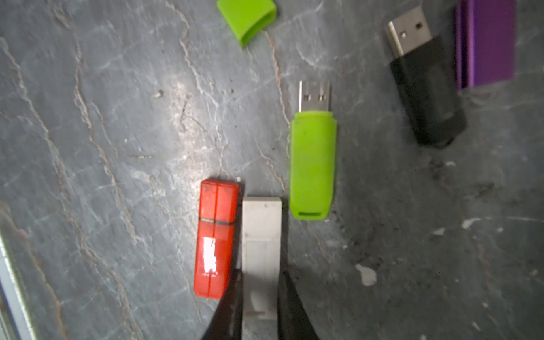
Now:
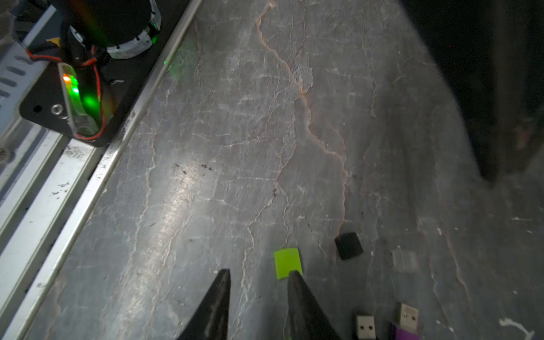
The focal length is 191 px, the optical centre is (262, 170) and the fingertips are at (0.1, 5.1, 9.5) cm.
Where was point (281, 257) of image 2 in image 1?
[234, 9]
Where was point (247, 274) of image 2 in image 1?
[201, 72]
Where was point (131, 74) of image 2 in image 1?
out of view
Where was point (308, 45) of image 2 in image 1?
out of view
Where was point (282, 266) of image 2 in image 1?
[240, 18]
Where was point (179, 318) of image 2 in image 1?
[147, 172]
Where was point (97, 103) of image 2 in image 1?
out of view
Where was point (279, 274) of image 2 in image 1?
[239, 32]
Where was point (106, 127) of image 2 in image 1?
out of view
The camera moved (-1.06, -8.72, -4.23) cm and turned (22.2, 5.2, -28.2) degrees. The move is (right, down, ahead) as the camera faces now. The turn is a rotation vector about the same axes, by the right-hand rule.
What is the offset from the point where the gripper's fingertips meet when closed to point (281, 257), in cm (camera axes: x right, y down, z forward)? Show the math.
Same point in image 1: (234, 9)
Lens distortion: small
Corrected for the turn = (234, 9) rotated by (-22.2, -5.2, 28.2) degrees = (272, 107)
Parallax in y = 107 - 257 = -150 px
Pixels from centre = 107 - 170 = -63 px
Depth = (focal length * move down - pixels from centre * move ahead) / parallax = (191 * (-8.72) - (-63) * (-4.23)) / (-150) = (-1665.52 - 266.49) / (-150) = -1932.01 / (-150) = 12.9 cm
Right of the camera: about 1.3 cm
Down from the camera: about 5.5 cm
From the fingertips = (right, down, depth) - fingertips = (1.3, 5.5, 12.9) - (0.1, 5.1, 9.5) = (1.2, 0.4, 3.4) cm
Between the fingers? no
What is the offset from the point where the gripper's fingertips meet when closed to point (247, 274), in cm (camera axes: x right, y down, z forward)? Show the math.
Same point in image 1: (201, 72)
Lens distortion: small
Corrected for the turn = (201, 72) rotated by (-22.2, -5.2, 28.2) degrees = (223, 131)
Parallax in y = 131 - 274 = -143 px
Pixels from centre = 131 - 170 = -39 px
Depth = (focal length * move down - pixels from centre * move ahead) / parallax = (191 * (-8.72) - (-39) * (-4.23)) / (-143) = (-1665.52 - 164.97) / (-143) = -1830.49 / (-143) = 12.8 cm
Right of the camera: about -1.0 cm
Down from the camera: about 6.5 cm
From the fingertips = (right, down, depth) - fingertips = (-1.0, 6.5, 12.8) - (0.1, 5.1, 9.5) = (-1.1, 1.4, 3.3) cm
Between the fingers? no
